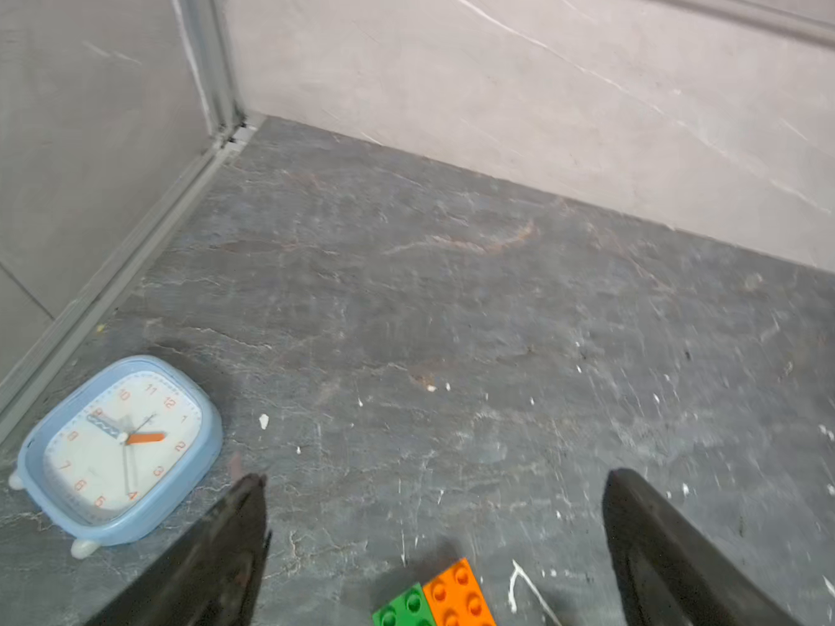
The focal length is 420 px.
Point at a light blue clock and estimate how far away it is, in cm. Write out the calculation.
Position in the image: (123, 448)
Edges: (68, 396), (171, 510)
Size in the image = √((171 − 68)² + (510 − 396)²) = 154 px
Real size ≈ 9.5 cm
Depth = focal length × real size / size in the image = 420 × 9.5 / 154 = 25.9 cm
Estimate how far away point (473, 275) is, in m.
0.43
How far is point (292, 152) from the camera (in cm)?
48.9
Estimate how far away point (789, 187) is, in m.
0.46
